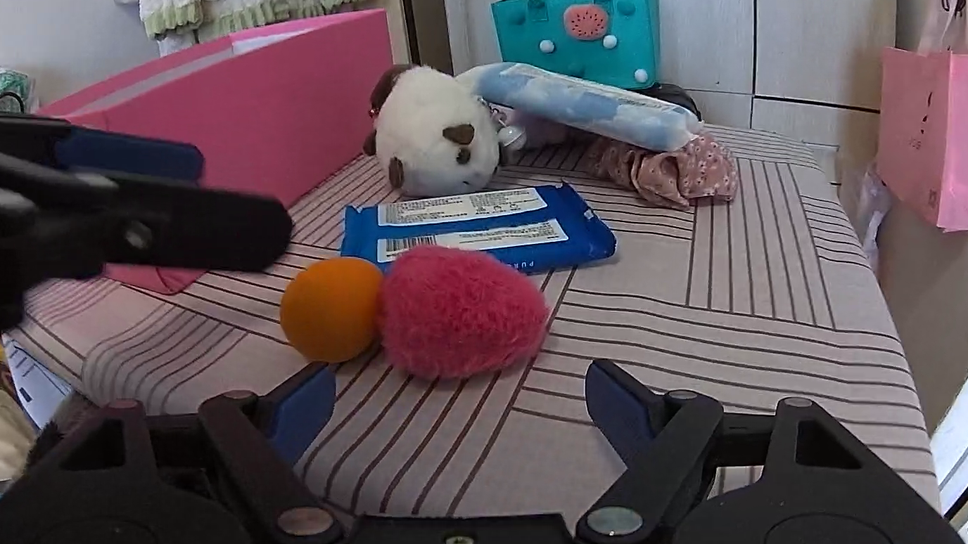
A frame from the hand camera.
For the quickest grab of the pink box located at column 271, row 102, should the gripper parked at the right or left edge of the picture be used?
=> left
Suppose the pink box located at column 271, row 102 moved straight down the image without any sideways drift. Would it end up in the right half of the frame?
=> no
